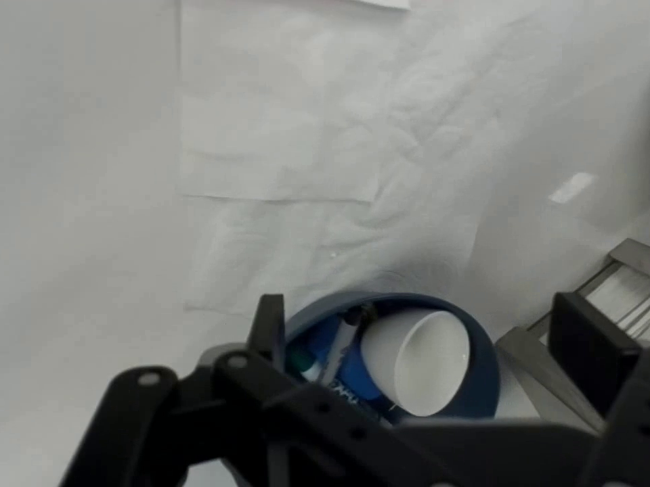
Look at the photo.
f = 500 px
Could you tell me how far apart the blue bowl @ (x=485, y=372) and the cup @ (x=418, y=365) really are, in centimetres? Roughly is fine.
6 cm
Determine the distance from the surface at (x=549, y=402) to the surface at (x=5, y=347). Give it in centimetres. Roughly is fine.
36 cm
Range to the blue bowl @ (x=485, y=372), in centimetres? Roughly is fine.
32 cm
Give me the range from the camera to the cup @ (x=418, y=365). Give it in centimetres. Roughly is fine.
29 cm
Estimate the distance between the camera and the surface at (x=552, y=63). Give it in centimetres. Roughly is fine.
32 cm
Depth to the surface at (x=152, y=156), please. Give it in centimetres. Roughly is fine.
27 cm
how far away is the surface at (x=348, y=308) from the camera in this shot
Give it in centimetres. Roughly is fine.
28 cm
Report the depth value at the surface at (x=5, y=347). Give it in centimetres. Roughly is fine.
29 cm
